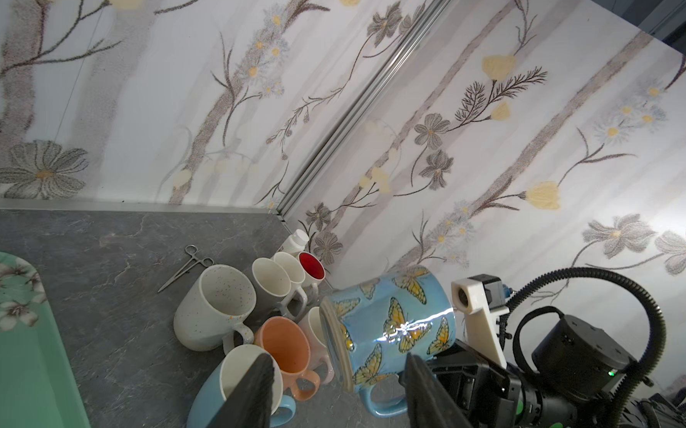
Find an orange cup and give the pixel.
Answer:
x=284, y=348
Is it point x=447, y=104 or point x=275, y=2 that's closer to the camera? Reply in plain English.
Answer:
Looks like point x=275, y=2.
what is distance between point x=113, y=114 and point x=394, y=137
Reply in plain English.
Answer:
659 millimetres
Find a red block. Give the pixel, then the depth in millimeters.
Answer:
I can't find the red block in this picture.
